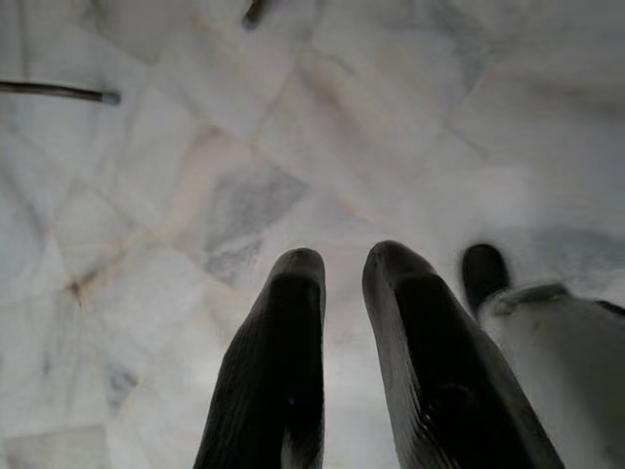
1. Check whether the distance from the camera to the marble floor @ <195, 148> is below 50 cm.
No
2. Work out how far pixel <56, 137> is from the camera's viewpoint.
Around 90.8 cm
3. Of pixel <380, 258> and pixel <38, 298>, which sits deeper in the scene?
Pixel <38, 298>
